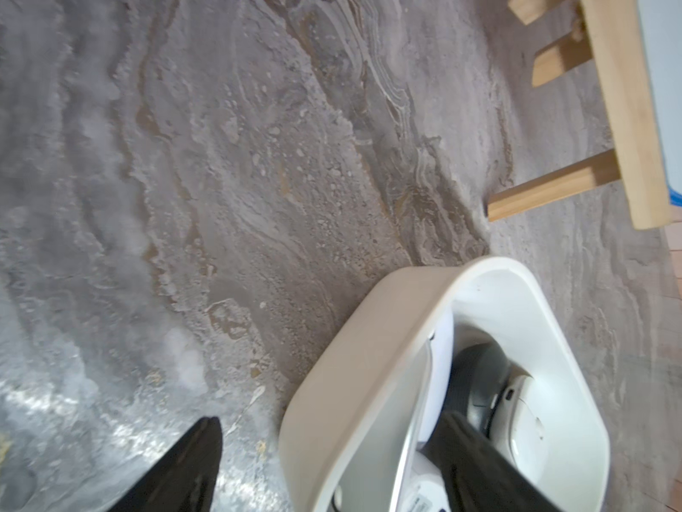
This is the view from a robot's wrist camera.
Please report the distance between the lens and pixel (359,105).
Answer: approx. 0.166 meters
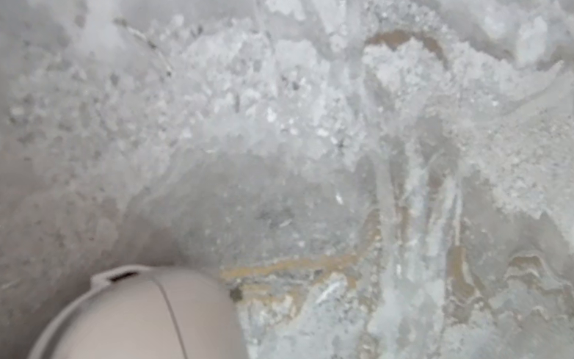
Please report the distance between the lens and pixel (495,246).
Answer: approx. 0.206 meters
